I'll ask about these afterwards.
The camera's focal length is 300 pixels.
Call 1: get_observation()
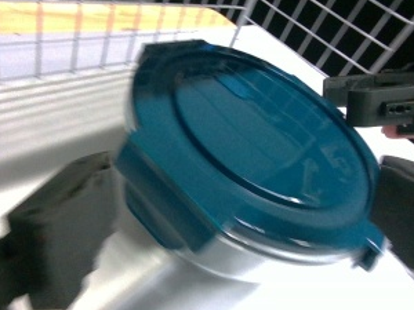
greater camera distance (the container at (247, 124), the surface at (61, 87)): The surface at (61, 87).
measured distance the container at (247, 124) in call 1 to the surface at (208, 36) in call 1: 30cm.
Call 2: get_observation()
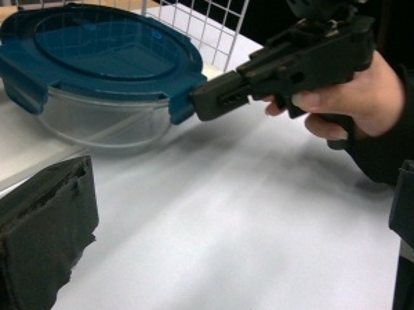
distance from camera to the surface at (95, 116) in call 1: 21cm.
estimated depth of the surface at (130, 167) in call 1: 12cm.
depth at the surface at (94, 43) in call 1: 28cm.
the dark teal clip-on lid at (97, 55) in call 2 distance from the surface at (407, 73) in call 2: 25cm.
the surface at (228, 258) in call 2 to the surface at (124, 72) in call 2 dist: 16cm.
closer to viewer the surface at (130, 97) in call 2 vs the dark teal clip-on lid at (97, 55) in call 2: The surface at (130, 97) in call 2.
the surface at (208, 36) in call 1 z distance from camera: 42cm.
